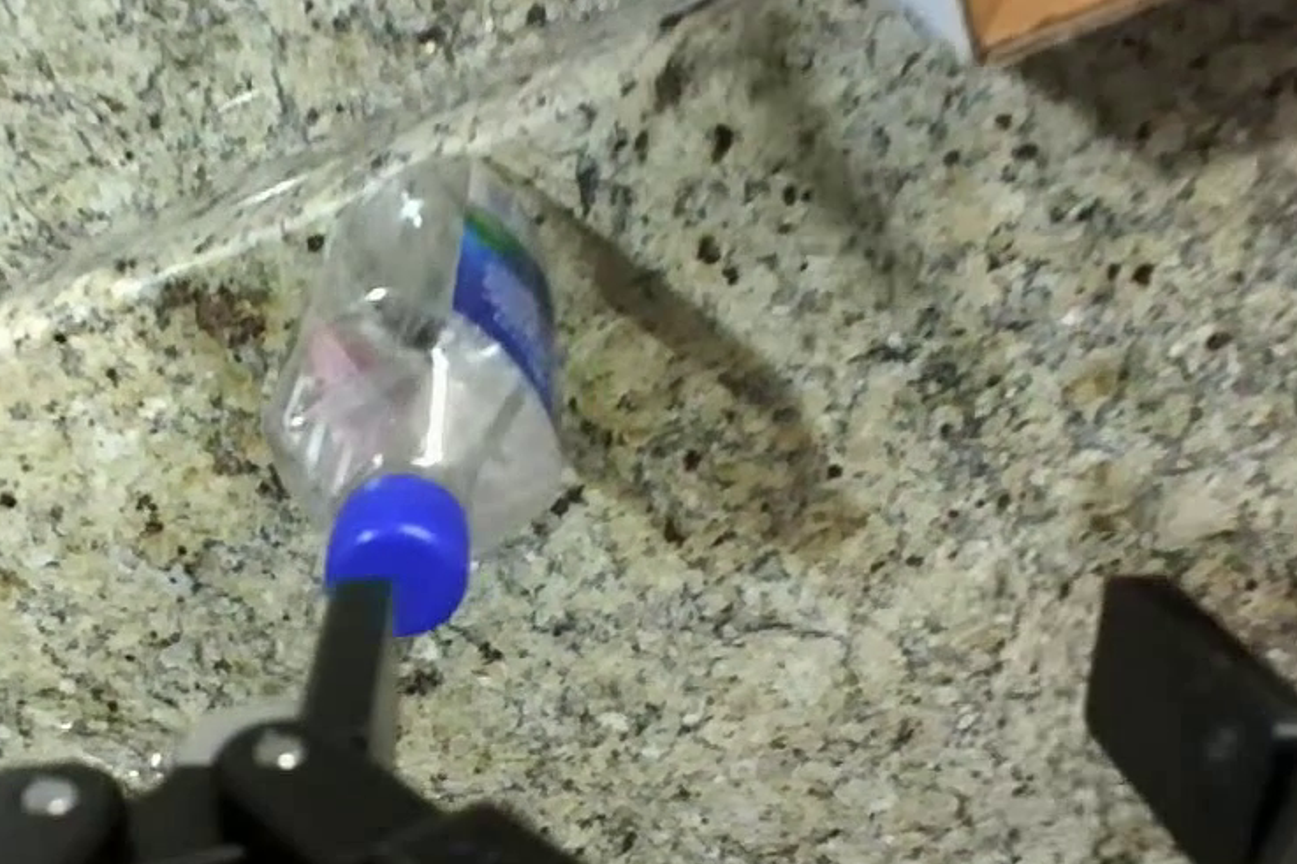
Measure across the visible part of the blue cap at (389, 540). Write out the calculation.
Real size ≈ 3.1 cm
Edge pixels: (341, 509), (465, 590)
Size in the image = sqrt((465 - 341)^2 + (590 - 509)^2) = 148 px
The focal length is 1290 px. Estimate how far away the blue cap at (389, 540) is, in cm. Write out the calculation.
Depth = focal length * real size / size in the image = 1290 * 3.1 / 148 = 27.0 cm
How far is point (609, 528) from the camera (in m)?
0.475
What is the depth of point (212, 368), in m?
0.439
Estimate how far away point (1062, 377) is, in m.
0.444
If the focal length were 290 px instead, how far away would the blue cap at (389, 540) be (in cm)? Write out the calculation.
Depth = focal length * real size / size in the image = 290 * 3.1 / 148 = 6.1 cm
